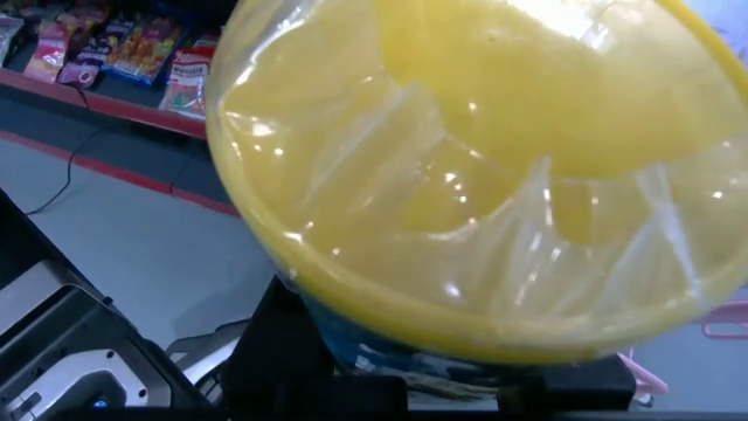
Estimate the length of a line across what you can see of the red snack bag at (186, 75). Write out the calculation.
Real size: about 15.5 cm
Endpoints: (181, 113), (191, 48)
Size in the image = sqrt((191 - 181)^2 + (113 - 48)^2) = 66 px
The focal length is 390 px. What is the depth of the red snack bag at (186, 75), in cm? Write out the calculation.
Distance from the camera = focal length * real size / size in the image = 390 * 15.5 / 66 = 91.6 cm
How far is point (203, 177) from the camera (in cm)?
127.0
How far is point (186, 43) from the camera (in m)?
0.924
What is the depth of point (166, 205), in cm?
137.2
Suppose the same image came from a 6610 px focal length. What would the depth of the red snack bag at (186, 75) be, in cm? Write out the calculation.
Distance from the camera = focal length * real size / size in the image = 6610 * 15.5 / 66 = 1552.3 cm
